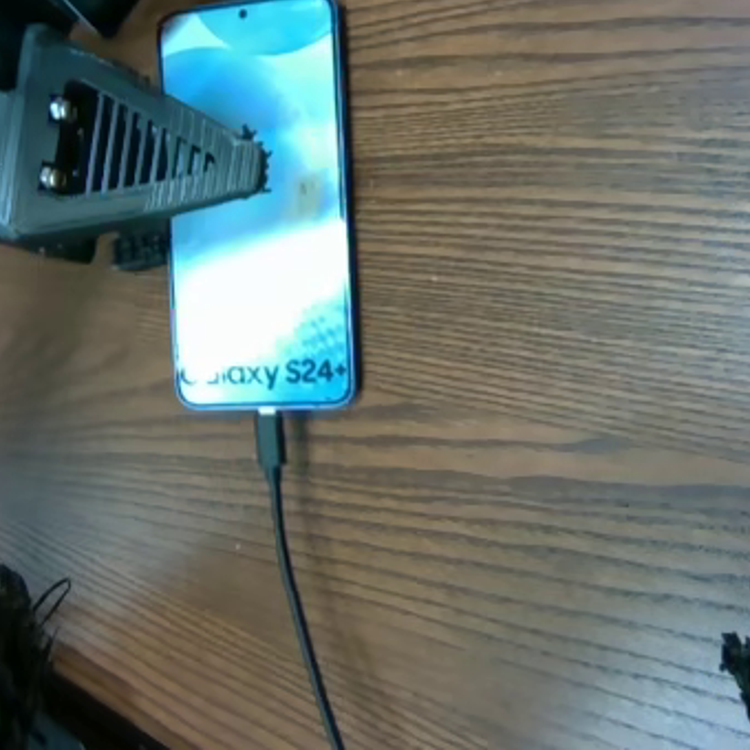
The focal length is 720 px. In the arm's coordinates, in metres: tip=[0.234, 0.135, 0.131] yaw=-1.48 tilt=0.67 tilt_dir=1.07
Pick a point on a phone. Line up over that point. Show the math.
Phone: pixel (252, 54)
Where the gripper would land: (676, 438)
Error right in the image ~ -0.159 m
Error up in the image ~ 0.135 m
Image right, in the arm's axes = (cos(yaw), sin(yaw)) = (cos(-1.48), sin(-1.48)) = (0.091, -0.996)
Image up, in the arm's axes = (-sin(yaw), cos(yaw)) = (0.996, 0.091)
Move = error right * image right + error up * image up = -0.159 * (0.091, -0.996) + 0.135 * (0.996, 0.091) = (0.120, 0.171) m
Goal = tip + move = (0.234, 0.135) + (0.120, 0.171) = (0.354, 0.306) m
Length of the move = sqrt(0.120**2 + 0.171**2) = 0.209 m
Already lined up (within 0.02 m)? 0.209 >= 0.02, so no
